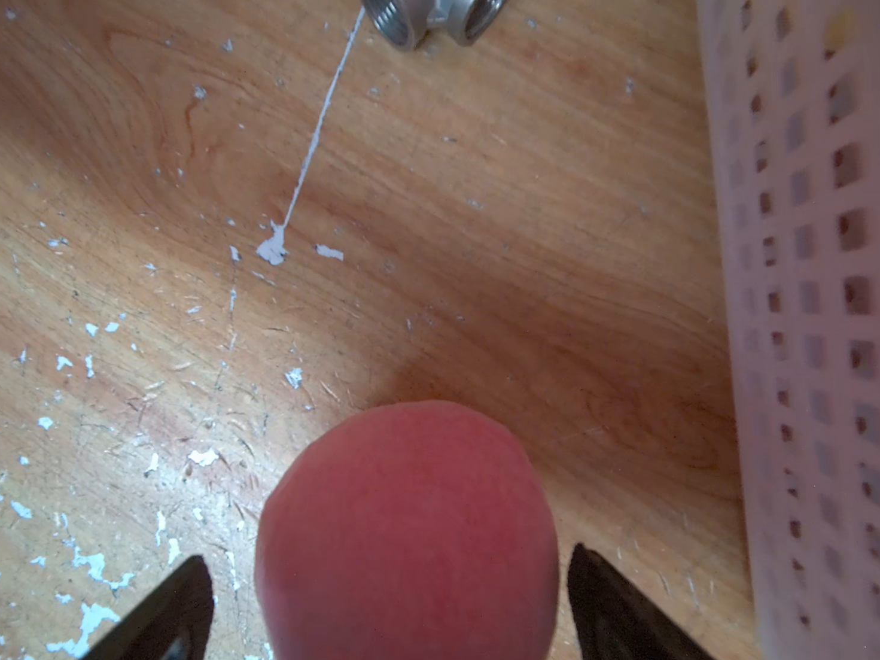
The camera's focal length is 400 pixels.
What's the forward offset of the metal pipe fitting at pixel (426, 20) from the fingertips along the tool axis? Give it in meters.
0.094 meters forward.
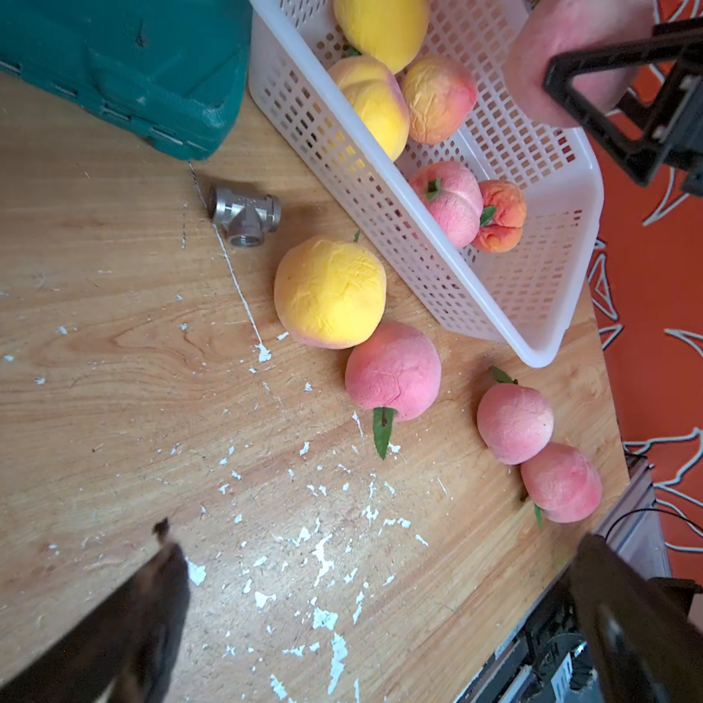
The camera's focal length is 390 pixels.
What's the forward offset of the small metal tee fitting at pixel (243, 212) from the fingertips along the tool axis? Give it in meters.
0.217 meters forward.
